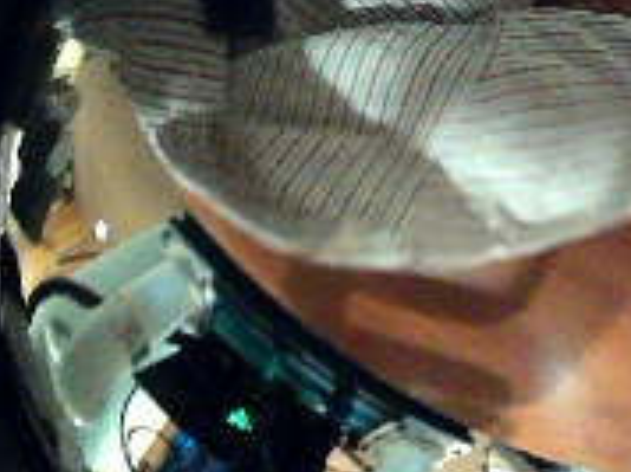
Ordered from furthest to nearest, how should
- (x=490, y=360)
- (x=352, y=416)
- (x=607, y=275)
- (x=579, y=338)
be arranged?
(x=352, y=416) → (x=490, y=360) → (x=579, y=338) → (x=607, y=275)

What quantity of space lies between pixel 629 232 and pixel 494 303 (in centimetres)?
11.0

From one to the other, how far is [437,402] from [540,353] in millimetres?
121

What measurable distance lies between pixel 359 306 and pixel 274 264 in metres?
0.08

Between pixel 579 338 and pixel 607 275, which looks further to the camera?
pixel 579 338

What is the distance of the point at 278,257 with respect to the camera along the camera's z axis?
24.6cm

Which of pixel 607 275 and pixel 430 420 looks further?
pixel 430 420

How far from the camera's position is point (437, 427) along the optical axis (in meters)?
0.33

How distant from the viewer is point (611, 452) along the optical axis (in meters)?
0.14

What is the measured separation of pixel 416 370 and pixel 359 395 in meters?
0.19

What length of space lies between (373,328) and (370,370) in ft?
0.20

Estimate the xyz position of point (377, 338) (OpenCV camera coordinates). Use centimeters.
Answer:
(4.7, 8.9, 22.5)

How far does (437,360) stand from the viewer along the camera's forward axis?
20.2cm

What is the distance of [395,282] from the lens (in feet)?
0.63

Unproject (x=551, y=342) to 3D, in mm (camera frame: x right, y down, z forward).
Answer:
(167, 90, 140)

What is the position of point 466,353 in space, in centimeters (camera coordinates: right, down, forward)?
(11.2, 10.0, 18.4)

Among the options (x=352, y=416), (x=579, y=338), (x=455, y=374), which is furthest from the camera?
(x=352, y=416)

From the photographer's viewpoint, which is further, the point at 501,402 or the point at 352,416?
the point at 352,416

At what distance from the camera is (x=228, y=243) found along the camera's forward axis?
0.914 ft

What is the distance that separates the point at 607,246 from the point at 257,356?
49.2cm

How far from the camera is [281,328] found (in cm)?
39.0

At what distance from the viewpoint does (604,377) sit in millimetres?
120

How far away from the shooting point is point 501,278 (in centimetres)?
14.6
